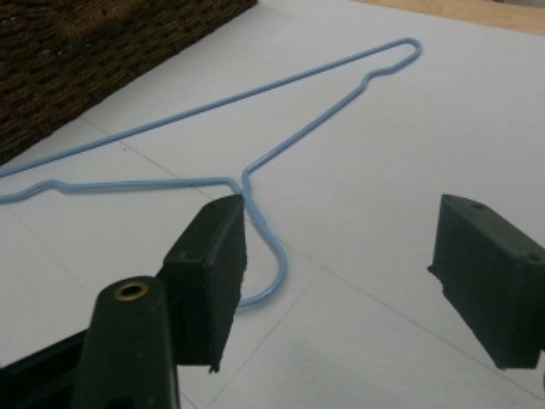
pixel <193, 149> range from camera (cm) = 29.6
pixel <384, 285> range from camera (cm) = 19.4
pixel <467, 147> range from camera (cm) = 24.4
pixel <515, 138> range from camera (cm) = 24.1
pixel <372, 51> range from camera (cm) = 33.8
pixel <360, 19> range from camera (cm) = 38.4
